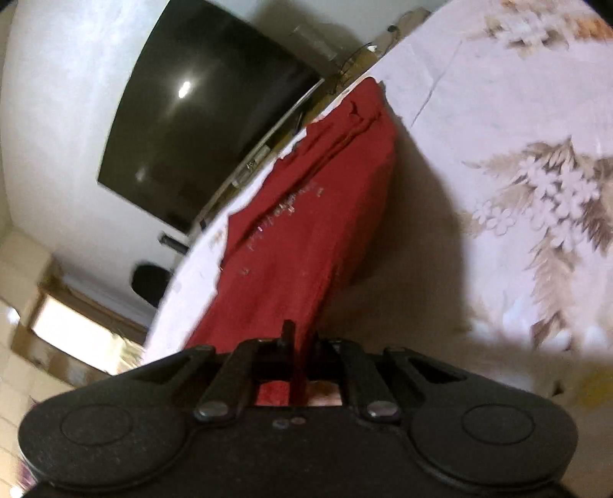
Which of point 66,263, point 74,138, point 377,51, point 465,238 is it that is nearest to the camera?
point 465,238

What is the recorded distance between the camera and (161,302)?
252.7 cm

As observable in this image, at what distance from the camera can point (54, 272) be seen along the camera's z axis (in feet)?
8.764

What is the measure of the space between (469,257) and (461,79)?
24.2 centimetres

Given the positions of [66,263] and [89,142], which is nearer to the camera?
[89,142]

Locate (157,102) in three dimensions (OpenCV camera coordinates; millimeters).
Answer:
(-601, -683, 984)

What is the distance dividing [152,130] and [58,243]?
8.009ft

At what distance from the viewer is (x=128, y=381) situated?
0.200ft

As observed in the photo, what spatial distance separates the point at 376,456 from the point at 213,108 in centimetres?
123.6

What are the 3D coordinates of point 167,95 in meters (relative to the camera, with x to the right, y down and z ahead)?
(-0.545, -0.696, 0.961)

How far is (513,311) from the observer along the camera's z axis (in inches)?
4.57

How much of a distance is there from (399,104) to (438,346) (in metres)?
0.326

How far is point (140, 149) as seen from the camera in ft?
3.860

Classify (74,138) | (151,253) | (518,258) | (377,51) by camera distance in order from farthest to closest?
(151,253)
(74,138)
(377,51)
(518,258)

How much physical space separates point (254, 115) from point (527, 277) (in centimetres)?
114.7

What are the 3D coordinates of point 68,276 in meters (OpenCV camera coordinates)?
(-3.065, 0.193, 2.910)

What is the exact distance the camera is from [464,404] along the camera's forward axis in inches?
2.09

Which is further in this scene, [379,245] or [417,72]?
[417,72]

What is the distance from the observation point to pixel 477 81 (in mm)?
215

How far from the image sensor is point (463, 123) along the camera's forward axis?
0.209 metres

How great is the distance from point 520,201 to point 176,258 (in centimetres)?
204.0

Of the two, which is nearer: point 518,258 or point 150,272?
point 518,258

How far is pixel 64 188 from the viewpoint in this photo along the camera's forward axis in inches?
69.30
